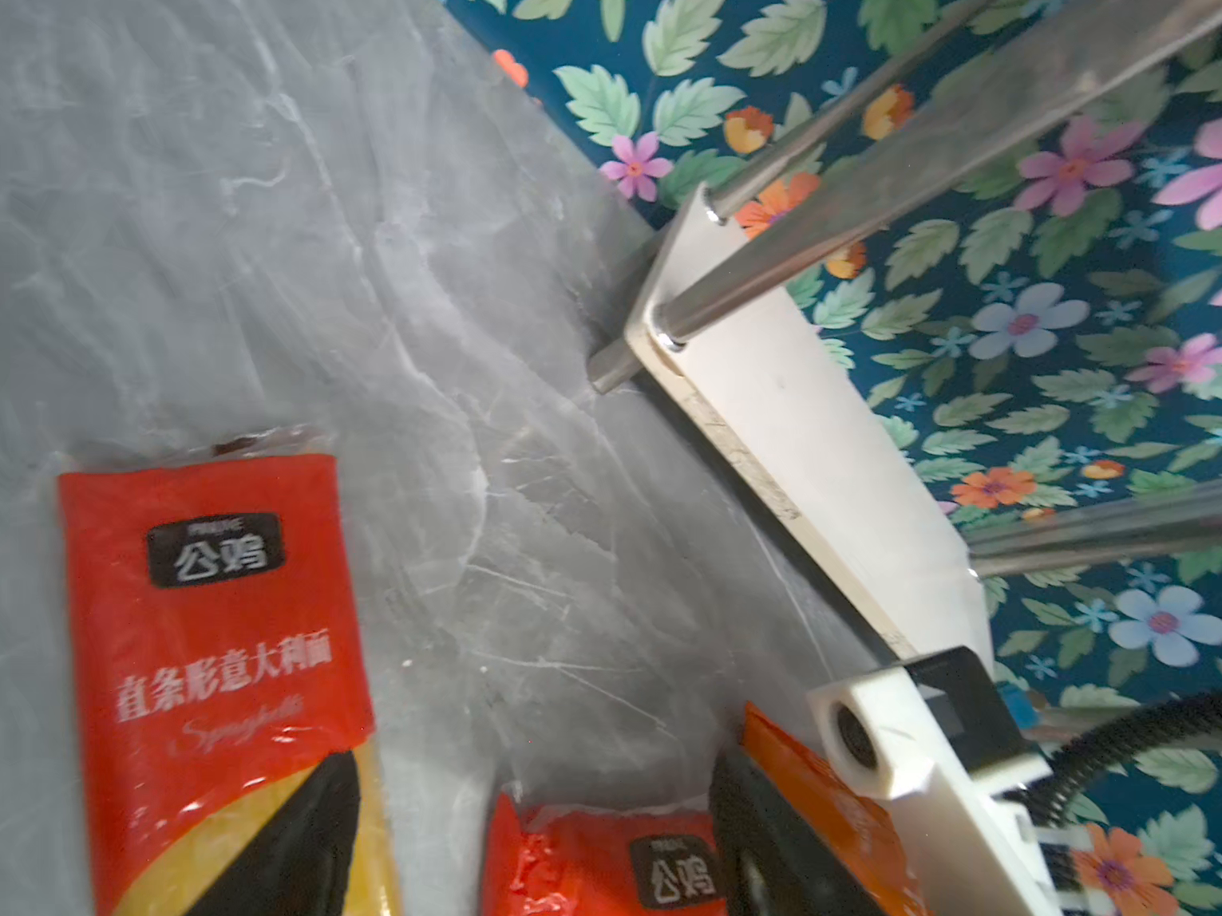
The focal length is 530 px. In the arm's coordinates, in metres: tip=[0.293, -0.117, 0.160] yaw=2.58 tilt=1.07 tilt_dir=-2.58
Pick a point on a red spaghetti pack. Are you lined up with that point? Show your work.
Red spaghetti pack: at (261, 731)
Spot straight below the gripper: (297, 761)
Error right in the image ≈ -0.020 m
Error up in the image ≈ 0.009 m
Image right, in the arm's axes = (cos(yaw), sin(yaw)) = (cos(2.58), sin(2.58)) = (-0.846, 0.533)
Image up, in the arm's axes = (-sin(yaw), cos(yaw)) = (-0.533, -0.846)
Move = error right · image right + error up · image up = -0.020 · (-0.846, 0.533) + 0.009 · (-0.533, -0.846) = (0.012, -0.018) m
New position = tip + move = (0.293, -0.117) + (0.012, -0.018) = (0.305, -0.135) m
Length of the move = √(0.012² + (-0.018)²) = 0.022 m
Lined up (within 0.02 m)? 0.022 ≥ 0.02, so no
